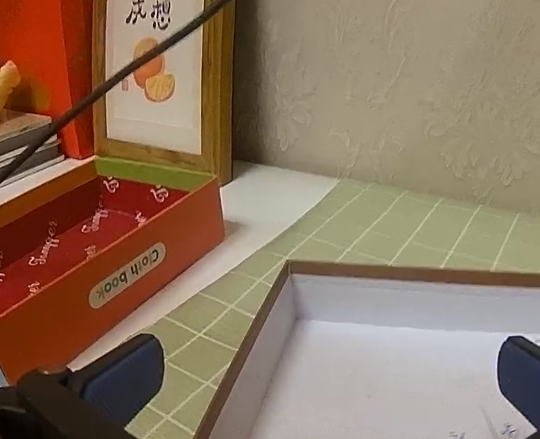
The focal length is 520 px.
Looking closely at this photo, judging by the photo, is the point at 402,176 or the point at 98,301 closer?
the point at 98,301

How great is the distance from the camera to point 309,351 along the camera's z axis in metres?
0.318

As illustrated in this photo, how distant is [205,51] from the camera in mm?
544

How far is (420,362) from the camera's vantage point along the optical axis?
0.968 feet

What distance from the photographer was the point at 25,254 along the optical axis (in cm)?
46.2

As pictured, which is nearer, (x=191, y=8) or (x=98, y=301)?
(x=98, y=301)

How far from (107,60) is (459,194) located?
0.488 metres

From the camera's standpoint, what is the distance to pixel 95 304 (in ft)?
1.109

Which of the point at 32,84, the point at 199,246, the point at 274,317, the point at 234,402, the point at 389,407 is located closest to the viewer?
the point at 234,402

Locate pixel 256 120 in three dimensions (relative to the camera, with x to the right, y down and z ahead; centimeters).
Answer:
(-1.8, -12.2, 63.3)

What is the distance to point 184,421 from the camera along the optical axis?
10.77 inches

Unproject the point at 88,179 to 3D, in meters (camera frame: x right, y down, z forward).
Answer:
(-0.192, -0.041, 0.521)

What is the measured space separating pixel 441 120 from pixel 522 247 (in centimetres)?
16.5

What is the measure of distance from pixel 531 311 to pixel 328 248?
17.6 centimetres

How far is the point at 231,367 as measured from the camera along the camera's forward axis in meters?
0.255

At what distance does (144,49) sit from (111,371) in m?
0.569

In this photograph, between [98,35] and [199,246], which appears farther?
[98,35]

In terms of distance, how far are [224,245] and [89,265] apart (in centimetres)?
15.1

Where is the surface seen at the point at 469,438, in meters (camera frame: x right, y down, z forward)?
(0.101, 0.115, 0.236)

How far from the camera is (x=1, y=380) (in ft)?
0.946

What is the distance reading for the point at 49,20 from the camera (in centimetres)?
65.4

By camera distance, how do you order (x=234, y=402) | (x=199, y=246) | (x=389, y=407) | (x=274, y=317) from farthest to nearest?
(x=199, y=246)
(x=274, y=317)
(x=389, y=407)
(x=234, y=402)

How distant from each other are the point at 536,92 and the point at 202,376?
377 millimetres
